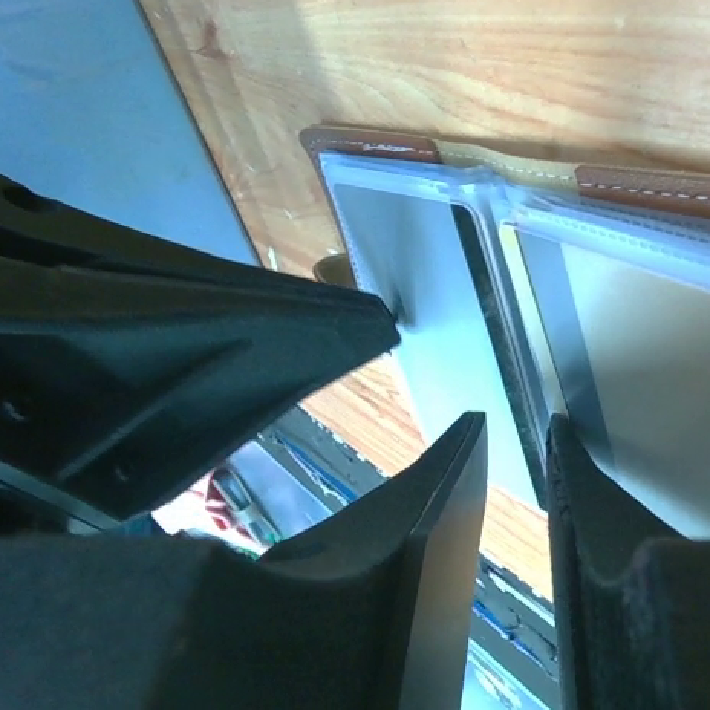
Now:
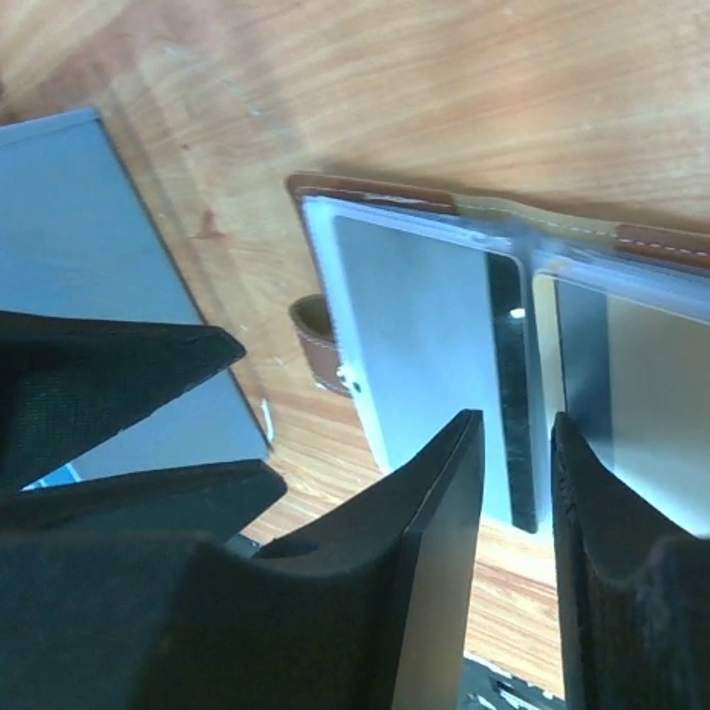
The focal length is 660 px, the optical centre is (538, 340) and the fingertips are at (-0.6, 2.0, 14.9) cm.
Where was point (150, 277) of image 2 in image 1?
[145, 90]
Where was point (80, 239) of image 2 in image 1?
[57, 35]
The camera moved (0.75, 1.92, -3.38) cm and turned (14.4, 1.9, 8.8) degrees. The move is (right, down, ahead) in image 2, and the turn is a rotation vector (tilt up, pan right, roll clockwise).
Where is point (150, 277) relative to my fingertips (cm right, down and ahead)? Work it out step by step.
Match in image 1: (145, 90)
Lens distortion: small
With the camera's turn undone = (145, 90) rotated by (-14.4, -1.9, -8.8) degrees = (115, 324)
Disparity in y = 324 - 277 = 47 px
Pixels from centre = 324 - 340 = -16 px
Depth = (focal length · move down - pixels from centre · move ahead) / disparity = (660 · 1.92 - (-16) · (-3.38)) / 47 = (1267.2 - 54.08) / 47 = 1213.12 / 47 = 25.8 cm
Right of the camera = (x - centre x) · depth / focal length = (150 - 538) · 25.8 / 660 = -15.2 cm
Down from the camera = (y - centre y) · depth / focal length = (277 - 340) · 25.8 / 660 = -2.5 cm
From the fingertips = (right, down, depth) - fingertips = (-15.2, -2.5, 25.8) - (-0.6, 2.0, 14.9) = (-14.6, -4.5, 10.9) cm
Would the fingertips close on that exact spot? no
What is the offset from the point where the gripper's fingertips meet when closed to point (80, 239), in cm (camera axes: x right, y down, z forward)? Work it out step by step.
Match in image 1: (57, 35)
Lens distortion: small
With the camera's turn undone = (57, 35) rotated by (-14.4, -1.9, -8.8) degrees = (29, 286)
Disparity in x = 29 - 80 = -51 px
Pixels from centre = 29 - 538 = -509 px
Depth = (focal length · move right - pixels from centre · move ahead) / disparity = (660 · 0.75 - (-509) · (-3.38)) / (-51) = (495 - 1720.42) / (-51) = -1225.42 / (-51) = 24.0 cm
Right of the camera ≈ -16.9 cm
Down from the camera ≈ -3.7 cm
From the fingertips = (right, down, depth) - fingertips = (-16.9, -3.7, 24.0) - (-0.6, 2.0, 14.9) = (-16.3, -5.7, 9.1) cm
Would the fingertips close on that exact spot? no
